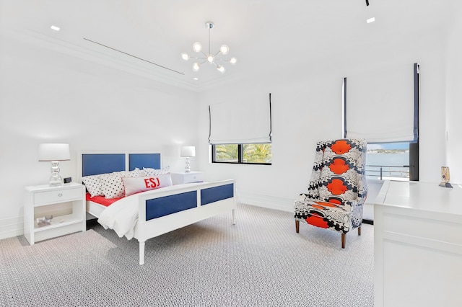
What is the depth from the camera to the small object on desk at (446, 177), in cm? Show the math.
Edge pixels: (448, 166), (445, 187)
Real size across the view ≈ 16.7 cm
Size in the image = sqrt((448 - 445)^2 + (187 - 166)^2) = 21 px
Focal length ≈ 220 px
Depth = focal length * real size / size in the image = 220 * 16.7 / 21 = 175.0 cm
